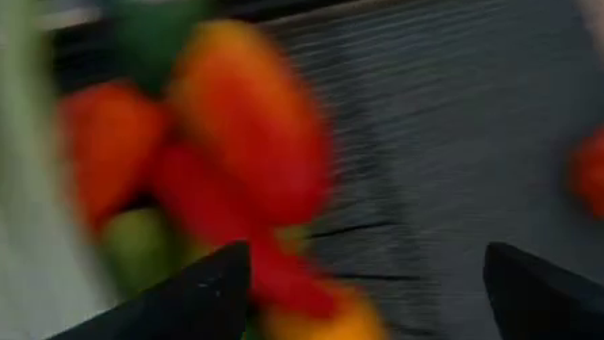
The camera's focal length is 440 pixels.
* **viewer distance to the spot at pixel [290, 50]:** 34.1 centimeters
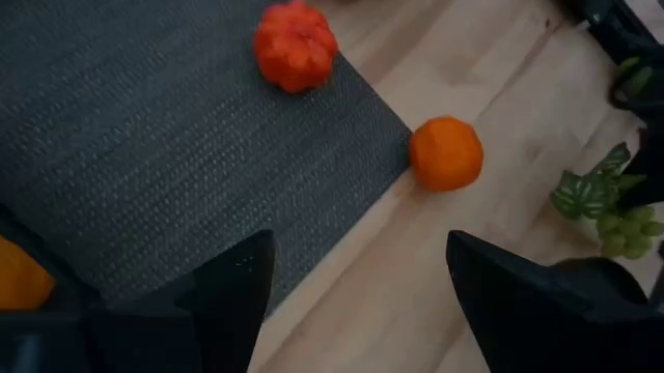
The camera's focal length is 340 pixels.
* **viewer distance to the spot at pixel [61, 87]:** 27.7 centimeters
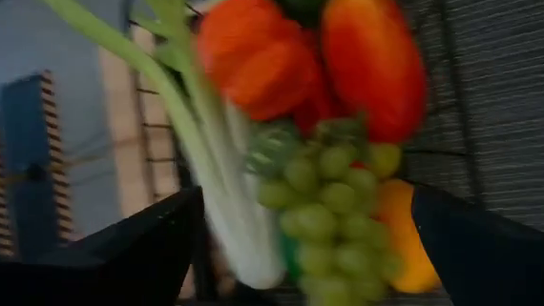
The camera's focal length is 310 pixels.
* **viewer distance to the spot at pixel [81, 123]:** 166.1 centimeters
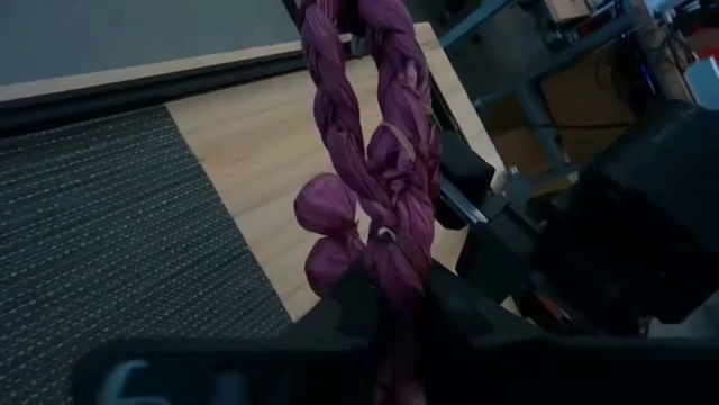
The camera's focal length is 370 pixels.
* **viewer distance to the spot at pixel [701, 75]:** 151.2 centimeters
